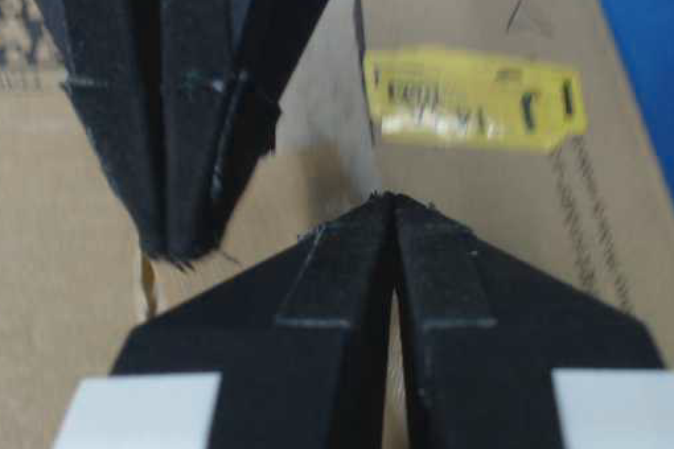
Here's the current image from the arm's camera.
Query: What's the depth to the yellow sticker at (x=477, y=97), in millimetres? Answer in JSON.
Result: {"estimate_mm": 231}
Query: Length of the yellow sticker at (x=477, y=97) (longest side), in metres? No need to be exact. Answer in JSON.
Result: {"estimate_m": 0.06}
